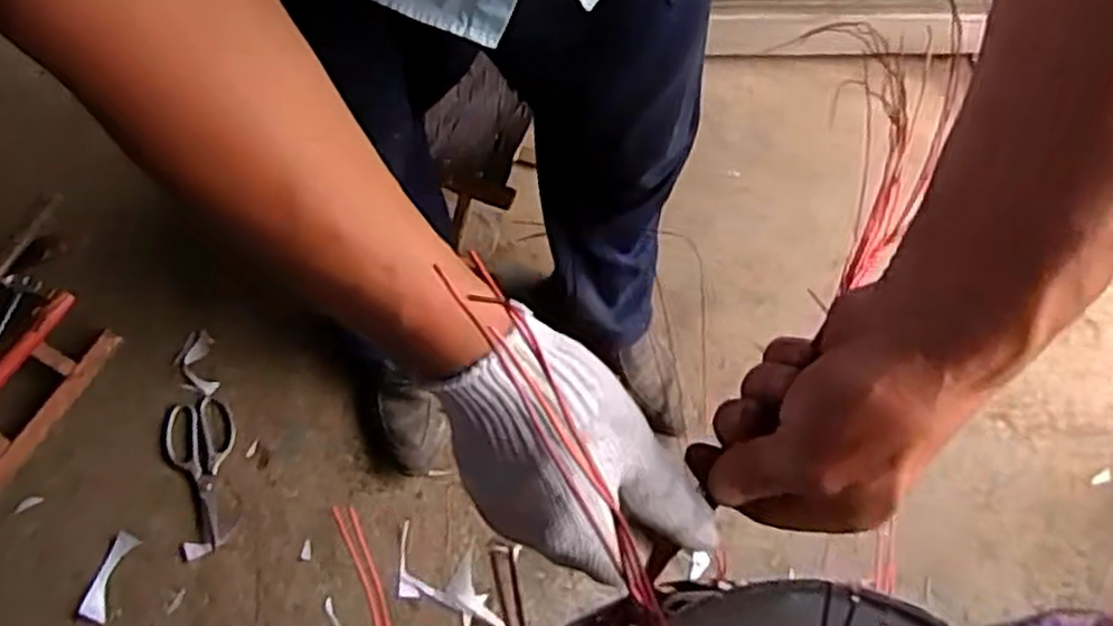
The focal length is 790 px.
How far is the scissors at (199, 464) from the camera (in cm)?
109.4
